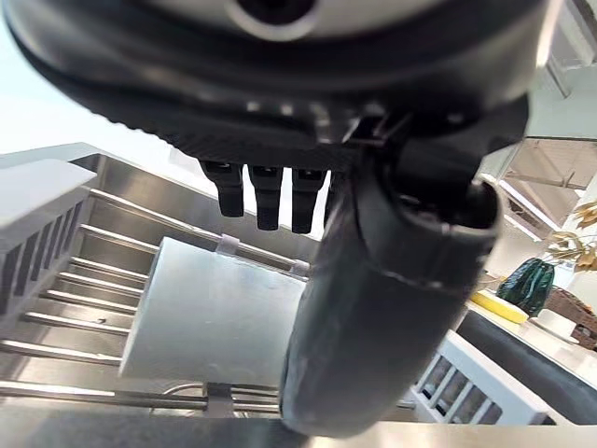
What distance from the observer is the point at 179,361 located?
0.125 m

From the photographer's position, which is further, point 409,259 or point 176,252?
point 176,252

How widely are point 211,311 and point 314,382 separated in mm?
83

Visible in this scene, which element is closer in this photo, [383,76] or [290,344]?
[383,76]

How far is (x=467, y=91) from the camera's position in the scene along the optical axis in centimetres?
5.4

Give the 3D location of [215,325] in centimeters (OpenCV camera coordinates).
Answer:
(-4.5, 4.2, 13.3)

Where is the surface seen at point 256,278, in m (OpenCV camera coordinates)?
(-0.029, 0.023, 0.152)

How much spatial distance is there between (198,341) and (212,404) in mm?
38

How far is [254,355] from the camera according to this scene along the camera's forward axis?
136 mm

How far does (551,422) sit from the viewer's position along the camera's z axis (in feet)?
0.680

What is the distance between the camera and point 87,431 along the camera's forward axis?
0.056 metres

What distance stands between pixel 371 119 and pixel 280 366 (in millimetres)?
122

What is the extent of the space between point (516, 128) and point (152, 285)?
142 millimetres

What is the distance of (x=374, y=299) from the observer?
0.055 metres

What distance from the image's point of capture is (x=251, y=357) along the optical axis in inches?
5.32

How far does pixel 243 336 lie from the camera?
0.135m

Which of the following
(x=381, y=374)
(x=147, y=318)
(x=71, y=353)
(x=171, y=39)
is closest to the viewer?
(x=171, y=39)
